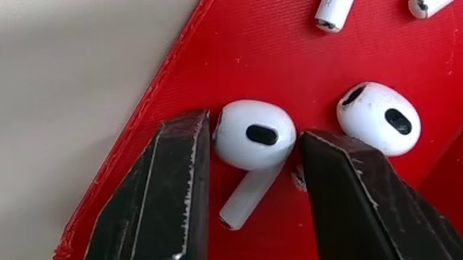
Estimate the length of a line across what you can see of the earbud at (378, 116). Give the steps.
Real size ≈ 1.8 cm
Edge pixels: (342, 97), (418, 137)
Size in the image = √((418 - 342)² + (137 - 97)²) = 86 px
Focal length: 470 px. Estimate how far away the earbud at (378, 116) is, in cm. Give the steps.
Depth = focal length × real size / size in the image = 470 × 1.8 / 86 = 9.8 cm
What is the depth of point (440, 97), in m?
0.108
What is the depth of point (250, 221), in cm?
11.2
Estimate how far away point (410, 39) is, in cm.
10.3
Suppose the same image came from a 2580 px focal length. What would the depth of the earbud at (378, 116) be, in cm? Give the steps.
Depth = focal length × real size / size in the image = 2580 × 1.8 / 86 = 54.0 cm
